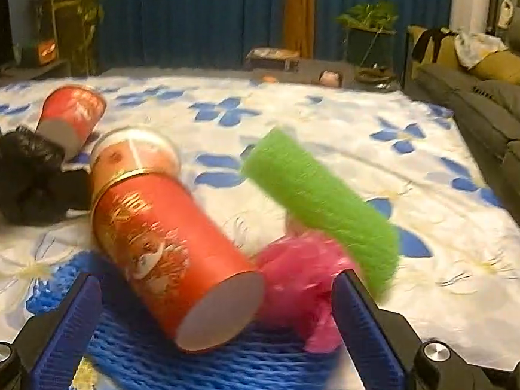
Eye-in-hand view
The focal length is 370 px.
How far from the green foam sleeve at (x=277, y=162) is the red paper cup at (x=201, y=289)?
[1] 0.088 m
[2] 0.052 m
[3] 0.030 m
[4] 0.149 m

1

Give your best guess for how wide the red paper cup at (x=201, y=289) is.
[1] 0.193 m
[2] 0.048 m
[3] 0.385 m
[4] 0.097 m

2

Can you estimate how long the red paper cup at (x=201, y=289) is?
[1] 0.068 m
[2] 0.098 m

2

